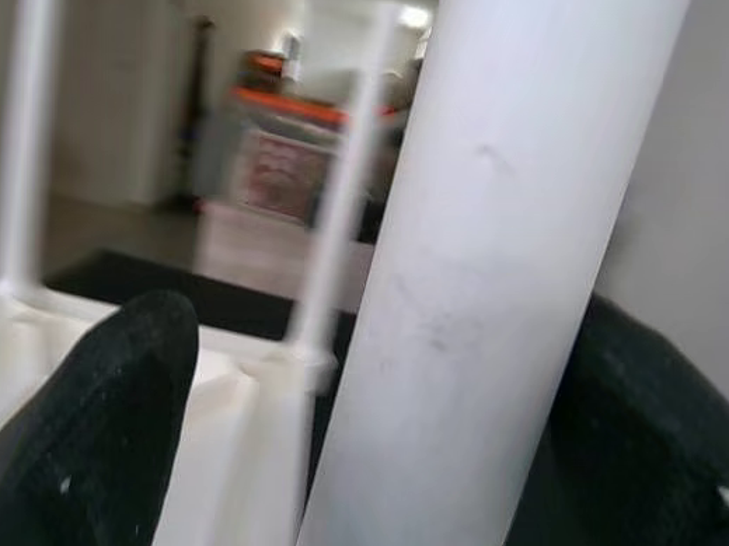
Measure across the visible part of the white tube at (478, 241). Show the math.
Real size ≈ 2.8 cm
Opposite edges: (387, 213), (593, 278)
Size in the image = √((593 − 387)² + (278 − 213)²) = 216 px
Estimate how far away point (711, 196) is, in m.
0.761
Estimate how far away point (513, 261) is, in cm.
7.0
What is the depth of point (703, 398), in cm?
6.4
